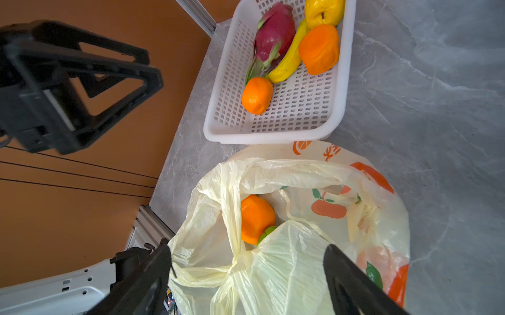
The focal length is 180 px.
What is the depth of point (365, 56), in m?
0.317
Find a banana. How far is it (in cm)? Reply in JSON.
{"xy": [286, 68], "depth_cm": 37.5}
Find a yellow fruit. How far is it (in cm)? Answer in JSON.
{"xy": [323, 11], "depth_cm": 32.9}
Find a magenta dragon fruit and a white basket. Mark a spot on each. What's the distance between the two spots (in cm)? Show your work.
Magenta dragon fruit: at (276, 32), depth ≈ 36.3 cm
White basket: at (304, 114), depth ≈ 35.0 cm
Difference in the image plane ≈ 16.9 cm
Depth difference = 36.3 - 35.0 = 1.3 cm
Total distance = √(difference in the image plane² + depth difference²) = √(16.9² + 1.3²) = 16.9 cm
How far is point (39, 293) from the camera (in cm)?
26.9
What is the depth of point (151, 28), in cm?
58.7
